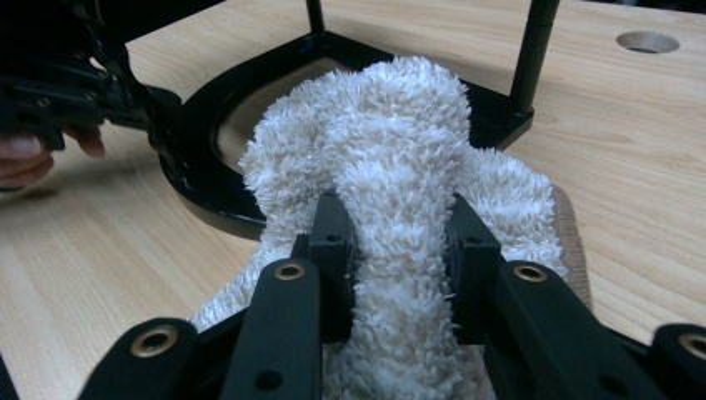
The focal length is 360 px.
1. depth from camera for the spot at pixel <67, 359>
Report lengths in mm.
approximately 188 millimetres
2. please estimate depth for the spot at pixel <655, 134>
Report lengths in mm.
approximately 257 millimetres
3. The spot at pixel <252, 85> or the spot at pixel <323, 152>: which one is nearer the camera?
the spot at pixel <323, 152>
